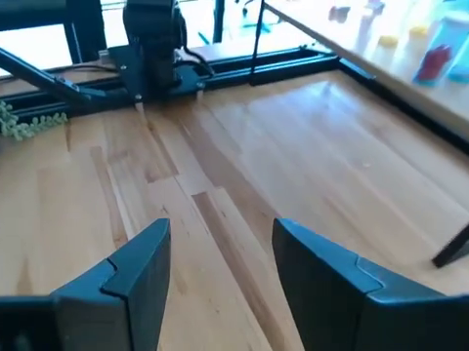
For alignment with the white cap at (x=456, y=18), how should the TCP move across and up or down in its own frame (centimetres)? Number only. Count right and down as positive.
21.6, -8.8
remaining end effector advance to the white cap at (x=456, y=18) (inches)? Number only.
8.2
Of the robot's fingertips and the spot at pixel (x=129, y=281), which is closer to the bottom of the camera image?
the spot at pixel (x=129, y=281)
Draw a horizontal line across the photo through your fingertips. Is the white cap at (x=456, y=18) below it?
no
